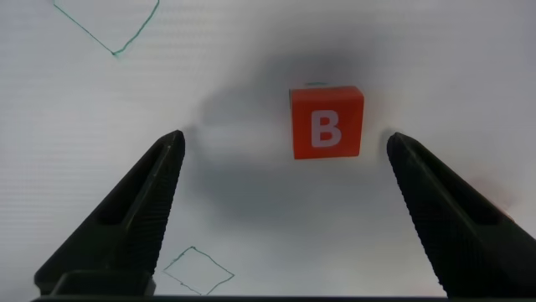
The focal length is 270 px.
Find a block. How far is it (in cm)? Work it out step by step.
Pixel: (327, 108)
Opposite edges: (326, 88), (330, 157)
Apparent span = sqrt((330 - 326)^2 + (157 - 88)^2) = 69 px
Real span: about 3.1 cm
Distance from the camera = focal length * real span / apparent span = 270 * 3.1 / 69 = 12.1 cm
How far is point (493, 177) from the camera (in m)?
0.15
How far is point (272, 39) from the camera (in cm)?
11.5
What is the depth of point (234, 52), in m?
0.12
